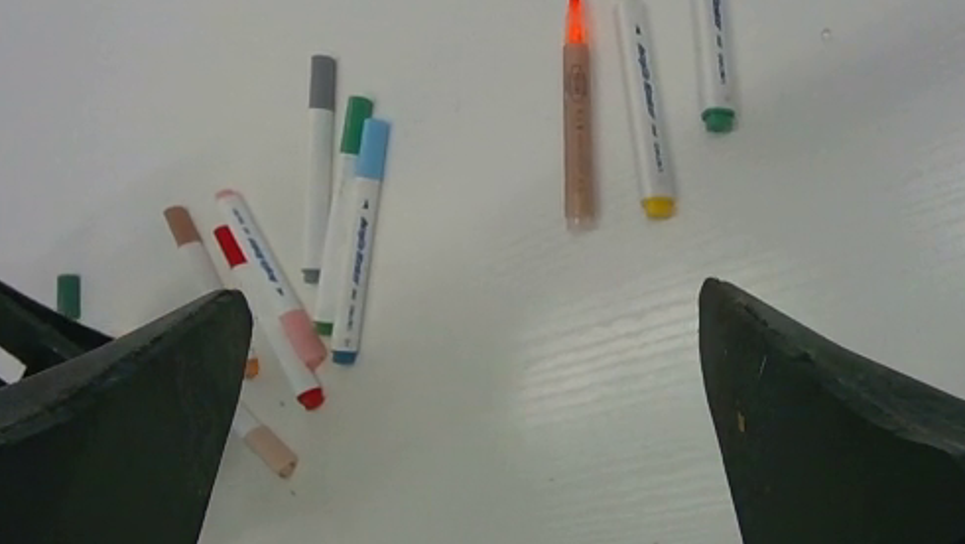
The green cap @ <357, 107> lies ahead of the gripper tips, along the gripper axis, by 21.5 centimetres.
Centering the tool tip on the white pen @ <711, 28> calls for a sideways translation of 9.1 centimetres right.
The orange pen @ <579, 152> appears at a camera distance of 32.9 centimetres.
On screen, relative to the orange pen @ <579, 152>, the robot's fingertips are lower.
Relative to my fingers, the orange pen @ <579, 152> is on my right.
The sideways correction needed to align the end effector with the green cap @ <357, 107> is 6.6 centimetres left.
